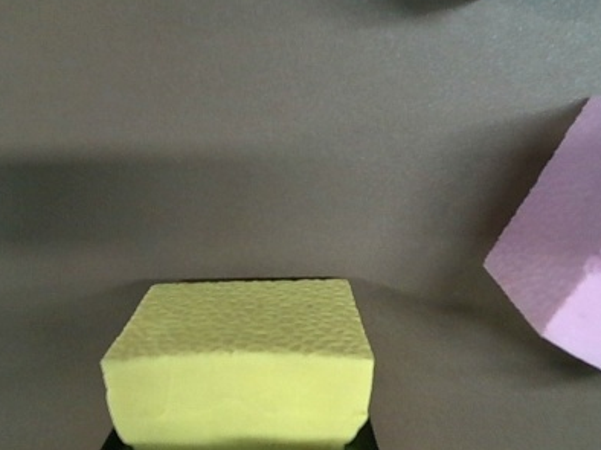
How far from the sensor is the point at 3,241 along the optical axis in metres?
0.20

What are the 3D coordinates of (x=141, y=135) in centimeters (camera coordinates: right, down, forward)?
(-5.1, -2.9, 18.6)

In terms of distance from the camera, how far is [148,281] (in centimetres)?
19.5

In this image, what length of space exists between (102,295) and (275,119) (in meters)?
0.08

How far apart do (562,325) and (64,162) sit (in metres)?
0.15

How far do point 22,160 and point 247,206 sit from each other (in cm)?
7.6

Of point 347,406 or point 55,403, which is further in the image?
point 55,403

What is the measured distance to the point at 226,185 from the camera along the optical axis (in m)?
0.19

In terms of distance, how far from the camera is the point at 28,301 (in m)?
0.20

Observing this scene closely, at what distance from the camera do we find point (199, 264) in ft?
0.63

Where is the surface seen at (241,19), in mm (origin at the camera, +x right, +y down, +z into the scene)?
(-18, -62, 176)

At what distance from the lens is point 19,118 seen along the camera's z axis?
18.7 centimetres

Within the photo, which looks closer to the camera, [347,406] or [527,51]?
[347,406]

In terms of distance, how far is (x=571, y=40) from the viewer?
171 mm

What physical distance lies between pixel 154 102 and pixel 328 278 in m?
0.08

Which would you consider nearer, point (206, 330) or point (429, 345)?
point (206, 330)

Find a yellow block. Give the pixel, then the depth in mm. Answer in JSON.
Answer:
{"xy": [237, 351], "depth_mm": 122}

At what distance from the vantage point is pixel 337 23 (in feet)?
0.57
